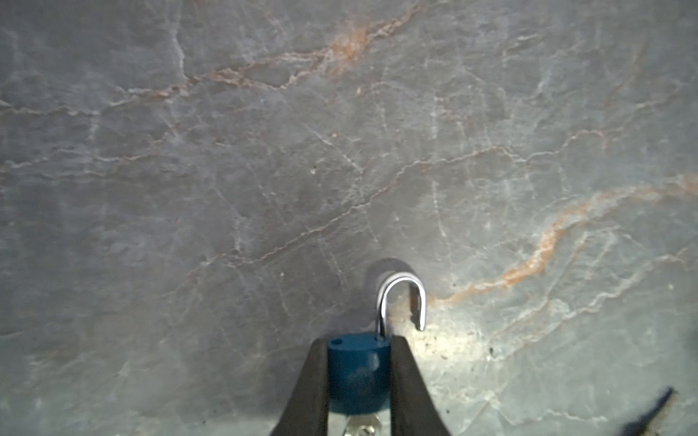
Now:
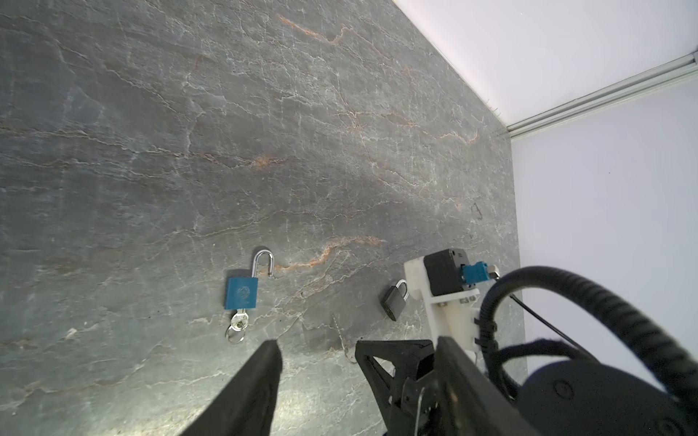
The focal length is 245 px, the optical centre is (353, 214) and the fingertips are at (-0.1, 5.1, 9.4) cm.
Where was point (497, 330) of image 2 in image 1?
out of view
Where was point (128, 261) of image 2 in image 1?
[145, 331]
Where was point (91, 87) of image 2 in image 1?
out of view
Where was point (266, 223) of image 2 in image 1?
[384, 202]
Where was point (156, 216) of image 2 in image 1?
[165, 238]
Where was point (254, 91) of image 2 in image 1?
out of view
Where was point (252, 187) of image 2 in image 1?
[337, 121]
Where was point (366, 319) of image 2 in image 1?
[670, 392]
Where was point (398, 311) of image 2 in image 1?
out of view
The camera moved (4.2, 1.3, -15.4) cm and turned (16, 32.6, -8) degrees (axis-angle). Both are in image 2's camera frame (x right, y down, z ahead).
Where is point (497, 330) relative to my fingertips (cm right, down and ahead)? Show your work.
Match in image 1: out of view, so can't triangulate
Estimated depth ≈ 15.6 cm
Right of the camera ≈ 9.1 cm
Down from the camera ≈ 6.9 cm
From the fingertips = (right, down, depth) - fingertips = (9.1, 6.9, 15.6) - (-0.1, 5.1, 9.4) = (9.2, 1.8, 6.2) cm
Would closing now pinch that exact spot? no
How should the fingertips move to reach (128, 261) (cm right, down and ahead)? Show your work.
Match in image 1: (145, 331)
Lens distortion: small
Without the rotation = (145, 331) rotated by (-16, -32.6, 8) degrees = (-1015, 749)
Parallax in x = -1015 - 128 = -1143 px
Pixels from centre = -1015 - 353 = -1368 px
Depth = (focal length · move right - pixels from centre · move ahead) / parallax = (245 · 4.2 - (-1368) · (-15.4)) / (-1143) = (1029 - 21067.2) / (-1143) = -20038.2 / (-1143) = 17.5 cm
Right of the camera ≈ -16.1 cm
Down from the camera ≈ 3.1 cm
From the fingertips = (right, down, depth) - fingertips = (-16.1, 3.1, 17.5) - (-0.1, 5.1, 9.4) = (-16.0, -2.0, 8.1) cm
Would closing now pinch that exact spot? no
